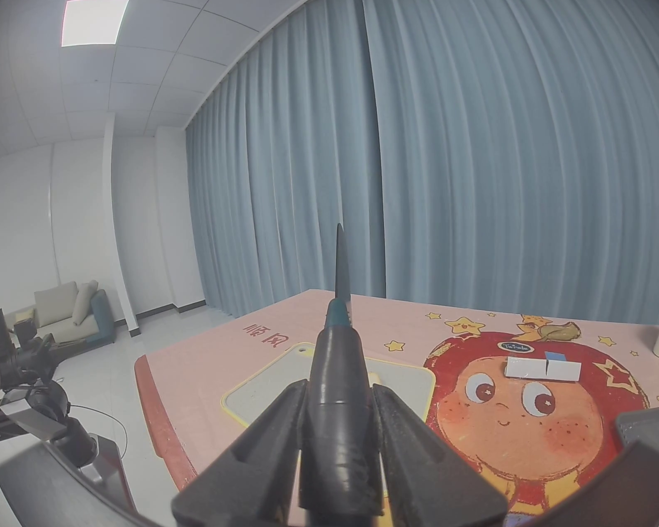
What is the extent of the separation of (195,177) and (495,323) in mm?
3393

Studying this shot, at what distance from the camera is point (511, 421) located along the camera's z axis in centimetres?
15.4

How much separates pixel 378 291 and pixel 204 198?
2418mm

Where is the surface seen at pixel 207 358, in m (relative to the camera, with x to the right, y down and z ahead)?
(-0.243, 0.184, 0.369)

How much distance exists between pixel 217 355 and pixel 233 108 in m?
2.29

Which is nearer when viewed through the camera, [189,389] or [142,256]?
[189,389]

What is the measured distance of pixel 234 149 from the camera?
1.82 m

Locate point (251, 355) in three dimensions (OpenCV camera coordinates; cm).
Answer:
(-15.1, 17.3, 37.9)

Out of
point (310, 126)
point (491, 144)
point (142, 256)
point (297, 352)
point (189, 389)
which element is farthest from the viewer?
point (142, 256)

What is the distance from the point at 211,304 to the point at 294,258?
6.961ft

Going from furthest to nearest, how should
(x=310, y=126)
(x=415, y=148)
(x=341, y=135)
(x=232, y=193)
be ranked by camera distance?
(x=232, y=193) → (x=310, y=126) → (x=341, y=135) → (x=415, y=148)

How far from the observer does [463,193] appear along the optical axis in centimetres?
82.5

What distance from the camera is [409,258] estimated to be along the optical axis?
1032mm

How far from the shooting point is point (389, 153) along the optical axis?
3.186 ft

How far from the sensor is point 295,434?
58 millimetres

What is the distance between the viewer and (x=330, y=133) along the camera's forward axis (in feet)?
3.89

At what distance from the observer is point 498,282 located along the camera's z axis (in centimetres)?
77.3

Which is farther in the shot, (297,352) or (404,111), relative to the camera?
(404,111)

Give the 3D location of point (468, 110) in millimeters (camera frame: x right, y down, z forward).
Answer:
(592, -685, 718)

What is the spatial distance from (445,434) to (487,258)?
0.86m

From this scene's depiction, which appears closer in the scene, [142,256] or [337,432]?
[337,432]

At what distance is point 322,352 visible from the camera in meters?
0.08

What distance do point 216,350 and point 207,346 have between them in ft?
0.14
